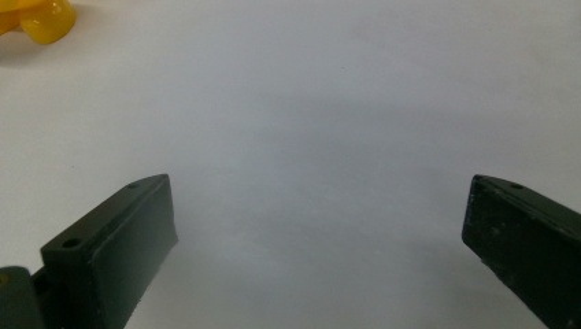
> Length of the straight line joining the spot at pixel (510, 269) and the orange holder at (37, 21) (mm)? A rough figure will do. Reply in plain English.
It's about 298 millimeters.
> Length of the straight line joining the spot at pixel (45, 92) and the spot at pixel (124, 313) (mm)? A rough figure will do. Reply in plain English.
It's about 188 millimeters.
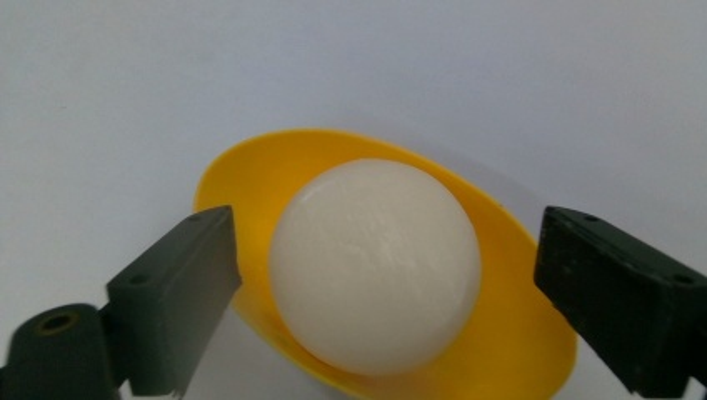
> Length of the straight line joining the yellow bowl at (491, 332) and the round white ball at (376, 265) (mm)? A rough figure will do. Reply in plain English.
It's about 49 millimeters.
> Length of the straight line joining the spot at pixel (564, 369) and the spot at pixel (55, 82) (mm)? A rough figure will do. Reply in plain English.
It's about 292 millimeters.
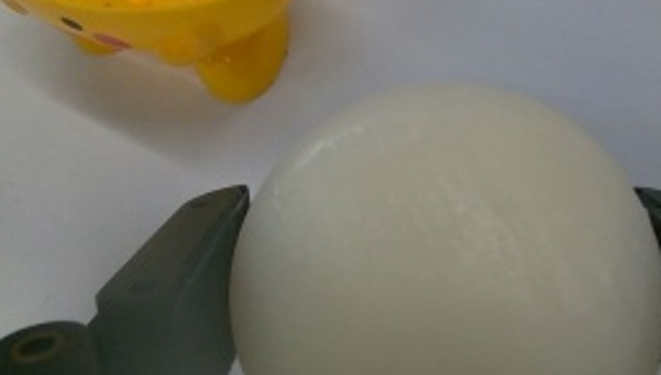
> Length of the straight line joining the ball at (446, 291) and the spot at pixel (484, 11) (mm)? A rough figure will do. Reply in plain English.
It's about 146 millimeters.
> Length of the straight line joining the spot at pixel (45, 122) and the spot at pixel (597, 24) (mm)? A rough figure will do. Reply in plain English.
It's about 197 millimeters.
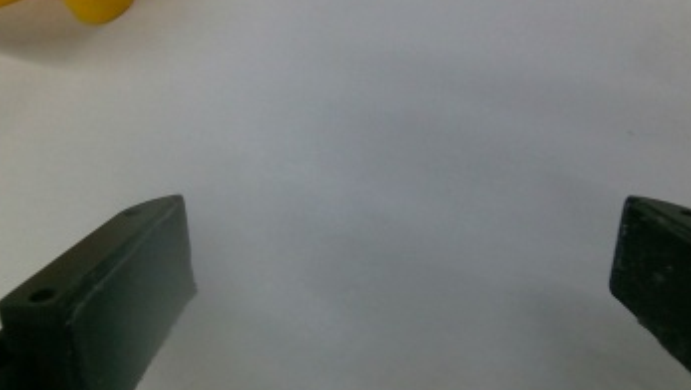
> Length of the straight line joining the spot at pixel (562, 195) and the spot at pixel (36, 192) (mm)? A rough figure will do. Reply in plain English.
It's about 176 millimeters.
> Length of the straight line joining the spot at pixel (439, 385) and the spot at pixel (526, 351) (mm)? A rough figure will do. Reply in plain English.
It's about 25 millimeters.
